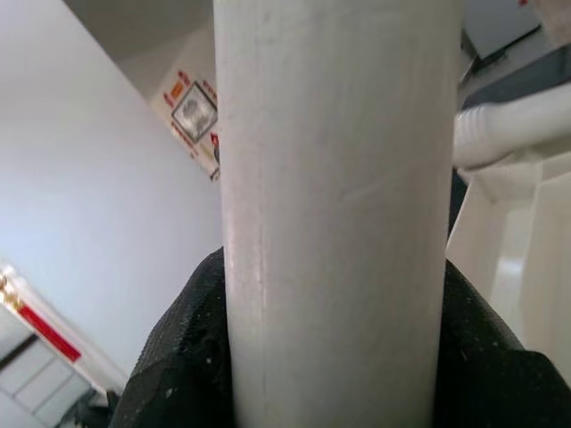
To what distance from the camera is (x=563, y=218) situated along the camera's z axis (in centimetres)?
24.0

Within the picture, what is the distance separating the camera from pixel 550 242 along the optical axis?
0.231m

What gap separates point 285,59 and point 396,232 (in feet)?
0.098

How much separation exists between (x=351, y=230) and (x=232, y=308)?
24 mm

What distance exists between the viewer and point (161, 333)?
6.3cm

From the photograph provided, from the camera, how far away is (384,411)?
2.19 inches

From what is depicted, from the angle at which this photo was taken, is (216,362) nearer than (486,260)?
Yes

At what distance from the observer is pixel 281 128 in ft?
0.173

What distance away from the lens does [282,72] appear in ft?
0.172

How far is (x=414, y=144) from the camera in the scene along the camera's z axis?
0.177 feet

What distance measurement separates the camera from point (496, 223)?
10.68 inches

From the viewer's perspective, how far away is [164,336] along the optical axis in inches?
2.45

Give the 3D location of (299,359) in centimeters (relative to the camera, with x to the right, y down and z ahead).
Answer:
(0.2, 2.1, 5.4)

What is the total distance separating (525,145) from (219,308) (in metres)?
0.298

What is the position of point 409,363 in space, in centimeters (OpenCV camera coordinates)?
(1.9, 2.3, 5.6)

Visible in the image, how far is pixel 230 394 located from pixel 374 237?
3.6 centimetres

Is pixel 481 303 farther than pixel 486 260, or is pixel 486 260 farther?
pixel 486 260

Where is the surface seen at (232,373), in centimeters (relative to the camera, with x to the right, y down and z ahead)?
(-0.9, 2.7, 6.2)

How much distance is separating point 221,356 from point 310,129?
4.0 centimetres

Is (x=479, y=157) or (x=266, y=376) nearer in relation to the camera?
(x=266, y=376)
